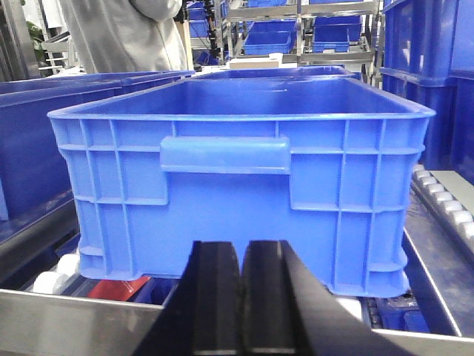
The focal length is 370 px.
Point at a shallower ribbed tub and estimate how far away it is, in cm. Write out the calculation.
Position in the image: (244, 186)
Opposite edges: (66, 162), (409, 186)
Size in the image = √((409 − 66)² + (186 − 162)²) = 344 px
Physical size ≈ 29.0 cm
Distance from the camera = focal length × physical size / size in the image = 370 × 29.0 / 344 = 31.2 cm
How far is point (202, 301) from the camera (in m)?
0.083
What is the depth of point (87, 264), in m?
0.351
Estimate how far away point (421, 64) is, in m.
0.676
